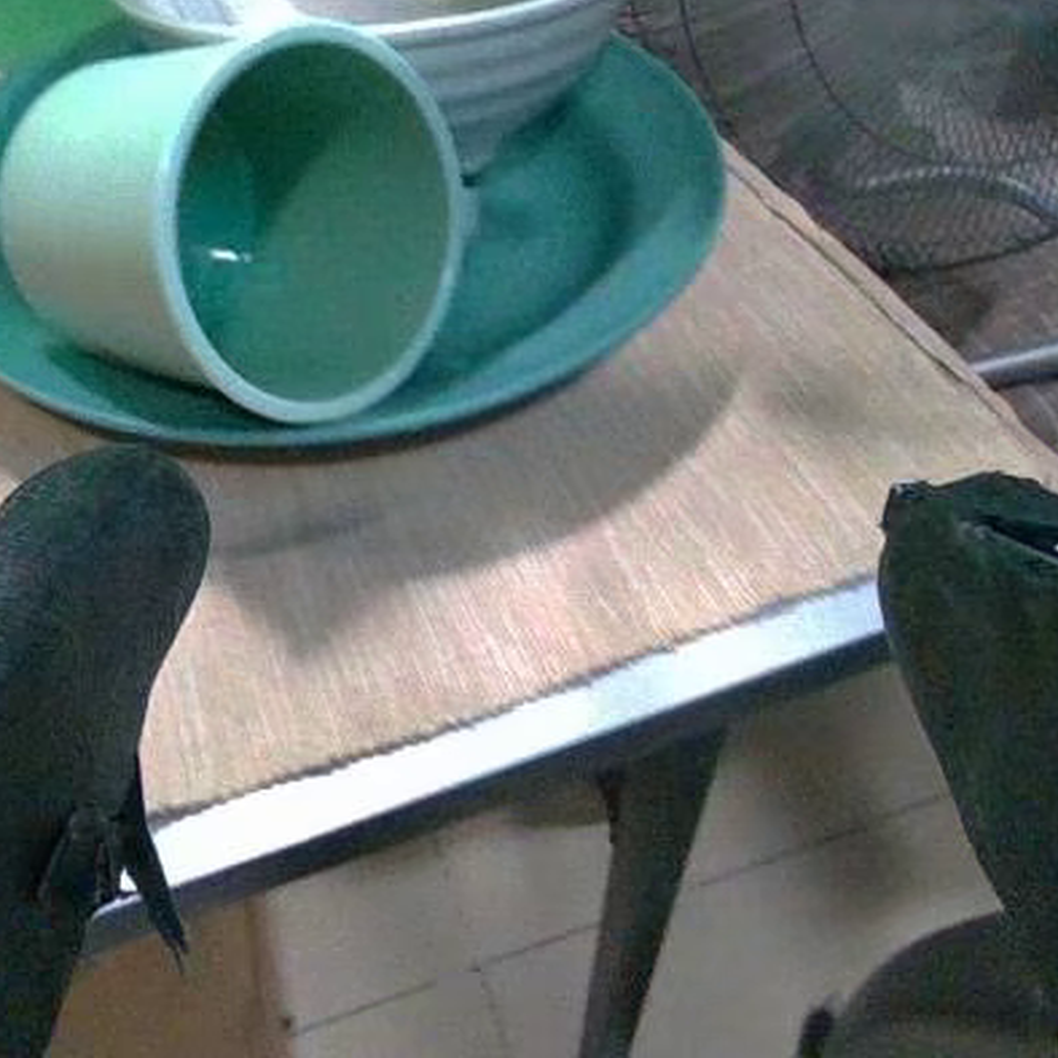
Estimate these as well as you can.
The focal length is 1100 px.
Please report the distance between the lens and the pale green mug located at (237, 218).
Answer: 27.2 centimeters
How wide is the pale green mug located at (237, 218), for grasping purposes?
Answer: 10.1 centimeters
